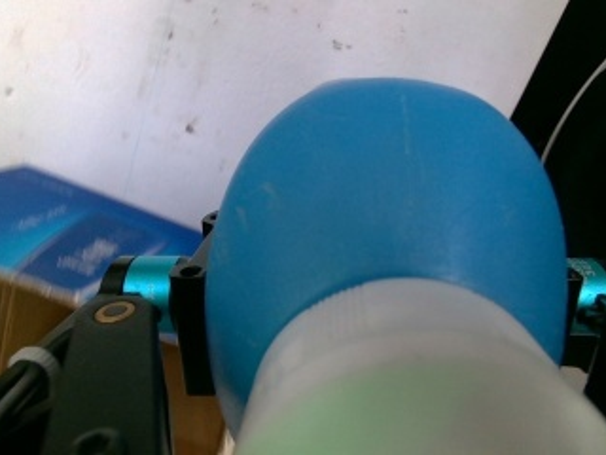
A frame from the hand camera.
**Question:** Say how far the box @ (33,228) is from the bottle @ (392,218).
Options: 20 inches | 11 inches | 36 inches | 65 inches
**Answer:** 11 inches

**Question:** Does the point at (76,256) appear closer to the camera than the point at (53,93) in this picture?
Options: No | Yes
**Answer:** Yes

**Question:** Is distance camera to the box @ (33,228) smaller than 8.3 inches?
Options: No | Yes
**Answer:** No

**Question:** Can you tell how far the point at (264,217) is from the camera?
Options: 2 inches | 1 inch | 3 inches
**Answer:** 3 inches

